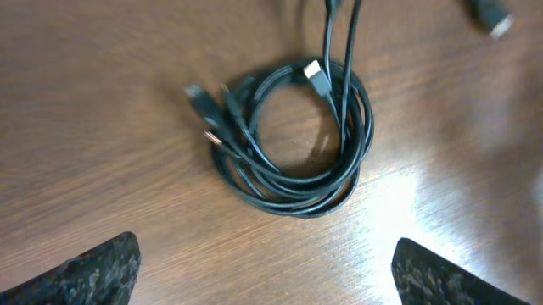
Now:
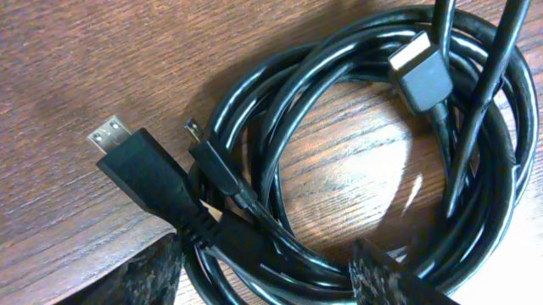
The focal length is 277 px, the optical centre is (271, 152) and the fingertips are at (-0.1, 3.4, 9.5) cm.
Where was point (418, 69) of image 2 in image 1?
[316, 77]
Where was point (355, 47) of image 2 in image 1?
[292, 69]
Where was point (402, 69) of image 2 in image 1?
[310, 77]
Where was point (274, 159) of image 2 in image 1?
[257, 111]
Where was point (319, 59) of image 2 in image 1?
[277, 72]
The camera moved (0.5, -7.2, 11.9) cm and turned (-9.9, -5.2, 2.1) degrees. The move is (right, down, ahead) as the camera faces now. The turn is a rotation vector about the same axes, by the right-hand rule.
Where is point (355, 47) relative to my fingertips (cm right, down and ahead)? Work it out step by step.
Same point in image 1: (292, 69)
Lens distortion: small
Without the rotation = (292, 69) rotated by (9.9, 5.2, -2.1) degrees = (316, 11)
Disparity in x = 316 - 355 = -39 px
Pixels from centre = 316 - 271 = 45 px
Depth = (focal length * move right - pixels from centre * move ahead) / disparity = (277 * 0.5 - 45 * 11.9) / (-39) = (138.5 - 535.5) / (-39) = -397 / (-39) = 10.2 cm
Right of the camera = (x - centre x) * depth / focal length = (355 - 271) * 10.2 / 277 = 3.1 cm
Down from the camera = (y - centre y) * depth / focal length = (47 - 152) * 10.2 / 277 = -3.9 cm
From the fingertips = (right, down, depth) - fingertips = (3.1, -3.9, 10.2) - (-0.1, 3.4, 9.5) = (3.2, -7.3, 0.7) cm
Between the fingers? no
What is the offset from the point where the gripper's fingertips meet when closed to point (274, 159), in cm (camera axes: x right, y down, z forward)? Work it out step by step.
Same point in image 1: (257, 111)
Lens distortion: small
Without the rotation = (257, 111) rotated by (9.9, 5.2, -2.1) degrees = (280, 60)
Disparity in y = 60 - 159 = -99 px
Pixels from centre = 60 - 152 = -92 px
Depth = (focal length * move down - pixels from centre * move ahead) / disparity = (277 * (-7.2) - (-92) * 11.9) / (-99) = (-1994.4 - (-1094.8)) / (-99) = -899.6 / (-99) = 9.1 cm
Right of the camera = (x - centre x) * depth / focal length = (274 - 271) * 9.1 / 277 = 0.1 cm
Down from the camera = (y - centre y) * depth / focal length = (159 - 152) * 9.1 / 277 = 0.2 cm
From the fingertips = (right, down, depth) - fingertips = (0.1, 0.2, 9.1) - (-0.1, 3.4, 9.5) = (0.2, -3.2, -0.4) cm
Between the fingers? no
